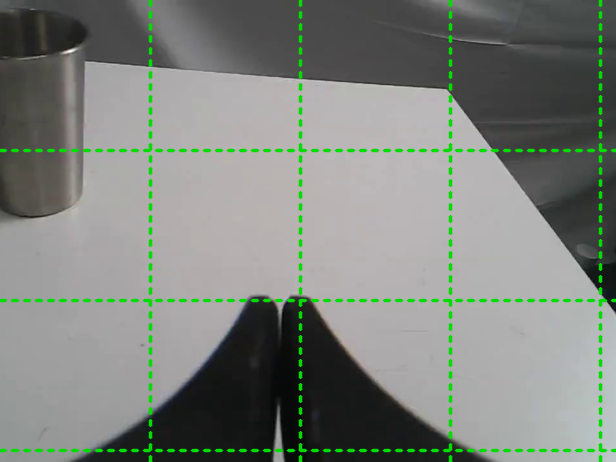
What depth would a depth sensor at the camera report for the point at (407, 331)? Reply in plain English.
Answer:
Somewhere near 377 mm.
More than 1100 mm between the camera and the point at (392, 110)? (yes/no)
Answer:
No
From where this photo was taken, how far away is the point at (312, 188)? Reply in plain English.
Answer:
Close to 499 mm.
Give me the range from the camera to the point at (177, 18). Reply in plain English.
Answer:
The point at (177, 18) sits about 1015 mm away.
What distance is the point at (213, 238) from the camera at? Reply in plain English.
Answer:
Roughly 415 mm.
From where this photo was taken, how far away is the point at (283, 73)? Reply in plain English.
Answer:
Depth: 1113 mm.
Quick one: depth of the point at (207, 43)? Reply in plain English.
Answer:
Estimated at 1053 mm.
